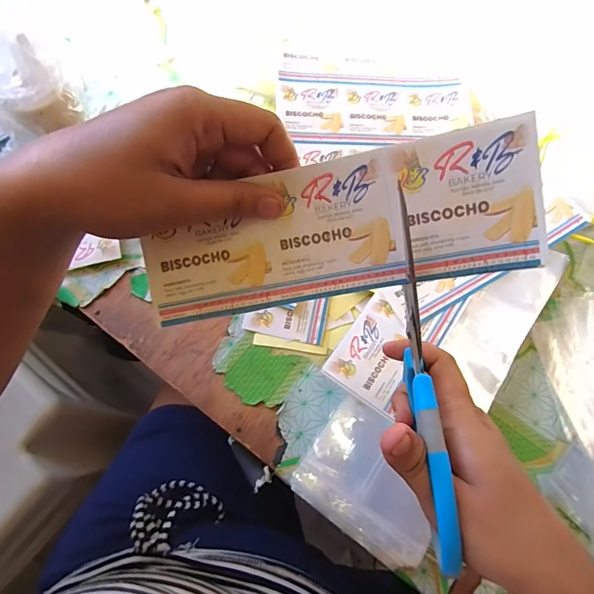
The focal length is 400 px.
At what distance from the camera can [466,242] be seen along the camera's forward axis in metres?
0.203

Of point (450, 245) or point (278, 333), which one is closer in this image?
point (450, 245)

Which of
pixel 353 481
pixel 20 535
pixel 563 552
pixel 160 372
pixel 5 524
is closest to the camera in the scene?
pixel 563 552

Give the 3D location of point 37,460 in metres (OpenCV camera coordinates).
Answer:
(-0.275, 0.173, 0.421)

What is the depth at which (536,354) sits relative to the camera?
1.237ft

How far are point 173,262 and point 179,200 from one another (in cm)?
4.9

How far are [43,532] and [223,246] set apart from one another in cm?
48.8

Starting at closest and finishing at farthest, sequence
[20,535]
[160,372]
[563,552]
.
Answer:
[563,552]
[160,372]
[20,535]

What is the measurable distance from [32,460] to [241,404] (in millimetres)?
247

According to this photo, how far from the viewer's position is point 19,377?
0.447 m

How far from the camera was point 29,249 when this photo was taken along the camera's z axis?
20.0cm

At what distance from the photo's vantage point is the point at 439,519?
0.190 metres

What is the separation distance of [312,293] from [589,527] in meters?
0.316

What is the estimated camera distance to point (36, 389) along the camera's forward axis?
1.519 feet

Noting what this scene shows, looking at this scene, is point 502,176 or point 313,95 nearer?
point 502,176

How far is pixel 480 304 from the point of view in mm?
361

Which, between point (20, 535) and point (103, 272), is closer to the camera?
point (103, 272)

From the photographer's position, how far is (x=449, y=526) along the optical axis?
0.190 meters

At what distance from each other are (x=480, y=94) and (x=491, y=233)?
0.351 m

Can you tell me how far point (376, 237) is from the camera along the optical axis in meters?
0.212

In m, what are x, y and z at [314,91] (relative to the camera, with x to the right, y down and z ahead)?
(0.018, -0.218, 0.421)

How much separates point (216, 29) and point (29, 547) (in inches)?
26.44

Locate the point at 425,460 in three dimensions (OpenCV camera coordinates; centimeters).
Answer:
(6.2, 7.9, 19.3)
